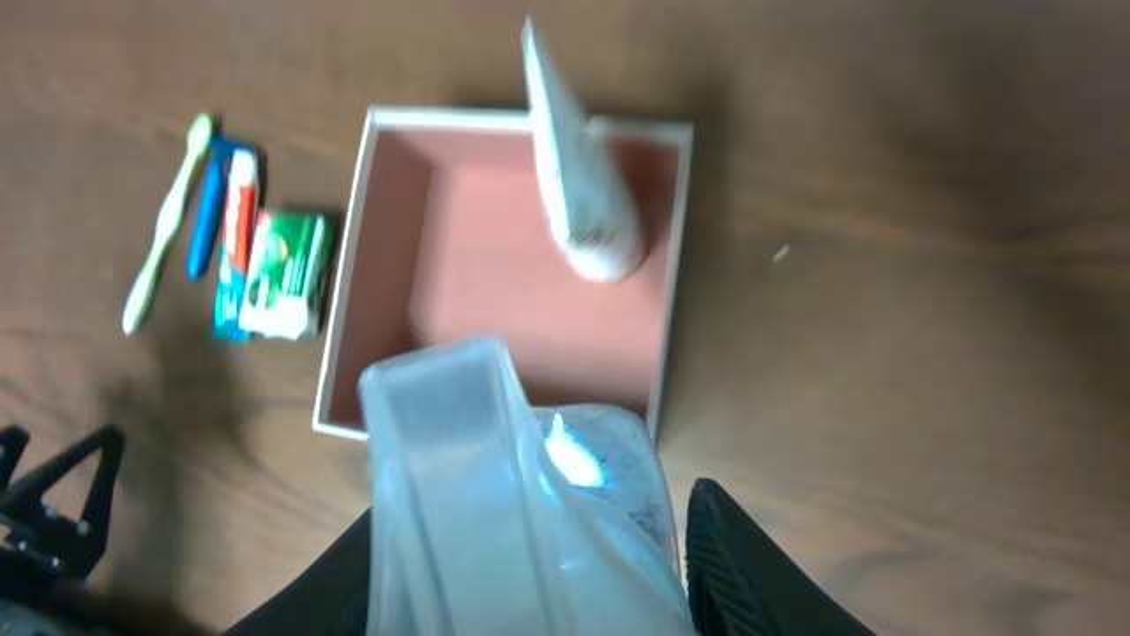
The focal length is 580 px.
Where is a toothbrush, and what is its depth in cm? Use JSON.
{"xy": [170, 214], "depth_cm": 46.7}
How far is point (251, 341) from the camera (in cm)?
44.7
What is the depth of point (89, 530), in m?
0.341
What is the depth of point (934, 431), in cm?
34.6
